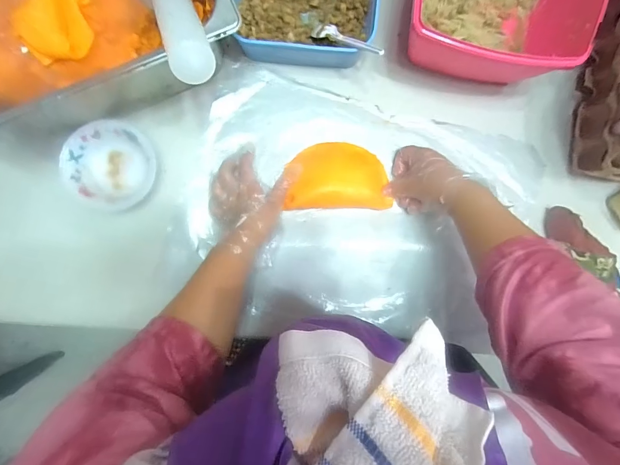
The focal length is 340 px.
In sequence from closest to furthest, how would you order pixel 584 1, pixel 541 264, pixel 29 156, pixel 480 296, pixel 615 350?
pixel 615 350
pixel 541 264
pixel 480 296
pixel 584 1
pixel 29 156

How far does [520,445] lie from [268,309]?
34.9 centimetres

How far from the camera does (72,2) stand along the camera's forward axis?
0.346 m

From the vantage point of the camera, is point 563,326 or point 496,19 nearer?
point 563,326

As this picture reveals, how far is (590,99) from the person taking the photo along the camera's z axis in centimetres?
48.7

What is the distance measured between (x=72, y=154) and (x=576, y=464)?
58.5cm

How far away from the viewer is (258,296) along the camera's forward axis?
483 millimetres

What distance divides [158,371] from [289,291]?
0.741 feet

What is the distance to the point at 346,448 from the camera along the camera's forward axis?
0.157m

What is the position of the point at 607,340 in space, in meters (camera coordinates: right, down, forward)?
(0.225, 0.081, 0.254)

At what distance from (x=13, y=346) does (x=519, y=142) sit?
5.498 ft

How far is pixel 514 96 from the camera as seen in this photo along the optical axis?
1.651ft

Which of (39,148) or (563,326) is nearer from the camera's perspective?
(563,326)

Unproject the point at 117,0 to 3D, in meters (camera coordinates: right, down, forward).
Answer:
(-0.214, -0.258, 0.374)

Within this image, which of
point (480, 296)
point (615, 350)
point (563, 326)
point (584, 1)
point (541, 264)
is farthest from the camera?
point (584, 1)

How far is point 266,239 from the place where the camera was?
438mm

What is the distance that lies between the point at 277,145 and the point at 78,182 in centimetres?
28.1

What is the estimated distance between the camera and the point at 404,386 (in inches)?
6.59

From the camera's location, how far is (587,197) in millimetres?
500

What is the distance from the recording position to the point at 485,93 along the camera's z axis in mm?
508

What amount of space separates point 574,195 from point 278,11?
20.00 inches

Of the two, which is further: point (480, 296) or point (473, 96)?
point (473, 96)

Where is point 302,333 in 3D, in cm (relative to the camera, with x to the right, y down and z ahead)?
(-0.4, 5.8, 19.3)
